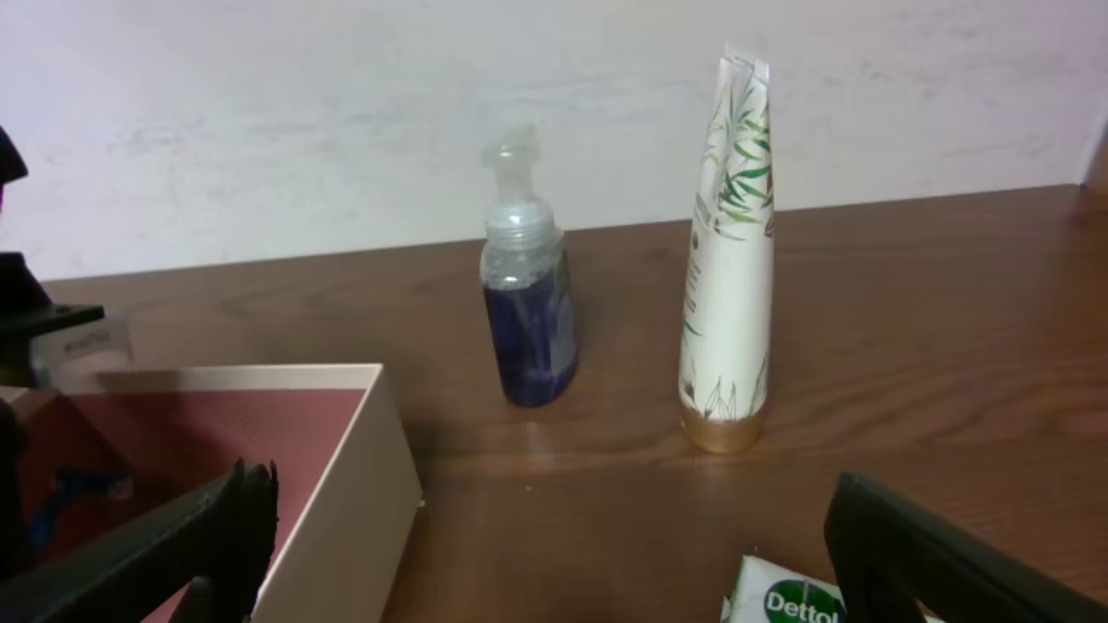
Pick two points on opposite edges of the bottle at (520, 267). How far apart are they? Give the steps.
Real size ≈ 5.4 cm
Endpoints: (480, 273), (566, 261)
Size in pixels = √((566 - 480)² + (273 - 261)²) = 87 px
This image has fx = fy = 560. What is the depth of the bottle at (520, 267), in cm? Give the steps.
Depth = focal length × real size / size in pixels = 560 × 5.4 / 87 = 34.8 cm
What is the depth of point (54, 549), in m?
0.282
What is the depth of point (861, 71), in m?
0.517
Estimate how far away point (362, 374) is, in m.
0.260
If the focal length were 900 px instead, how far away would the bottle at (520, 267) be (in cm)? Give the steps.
Depth = focal length × real size / size in pixels = 900 × 5.4 / 87 = 55.9 cm
